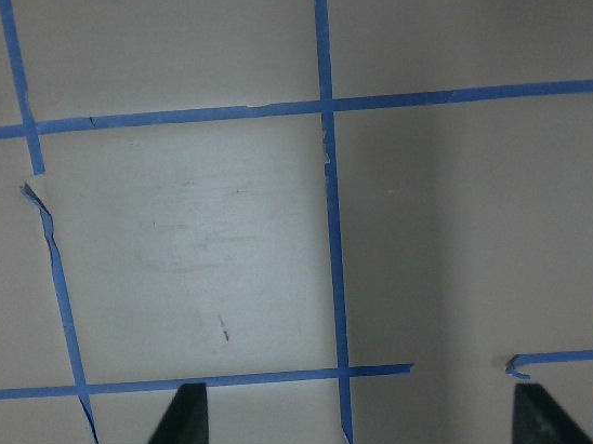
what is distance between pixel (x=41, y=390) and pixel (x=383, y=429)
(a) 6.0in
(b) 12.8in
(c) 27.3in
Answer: (b) 12.8in
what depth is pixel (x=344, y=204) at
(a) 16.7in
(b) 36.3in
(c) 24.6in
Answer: (a) 16.7in
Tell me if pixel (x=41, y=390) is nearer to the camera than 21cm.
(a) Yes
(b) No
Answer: (b) No
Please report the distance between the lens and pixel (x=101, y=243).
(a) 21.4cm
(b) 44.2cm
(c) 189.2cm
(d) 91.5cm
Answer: (b) 44.2cm
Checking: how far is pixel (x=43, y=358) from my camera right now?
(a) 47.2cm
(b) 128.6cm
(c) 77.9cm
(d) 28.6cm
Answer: (a) 47.2cm
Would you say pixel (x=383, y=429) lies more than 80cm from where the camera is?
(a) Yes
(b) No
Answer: (b) No
